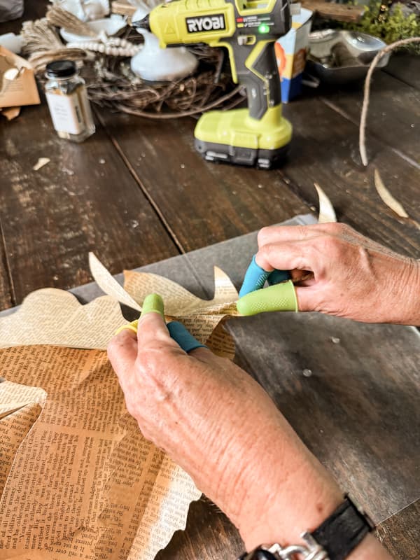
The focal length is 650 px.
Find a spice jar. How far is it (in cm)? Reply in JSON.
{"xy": [68, 101], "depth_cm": 81.7}
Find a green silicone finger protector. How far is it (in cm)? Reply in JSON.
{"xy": [269, 299], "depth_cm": 57.6}
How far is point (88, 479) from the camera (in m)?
0.531
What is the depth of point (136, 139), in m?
0.876
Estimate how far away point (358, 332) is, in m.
0.624
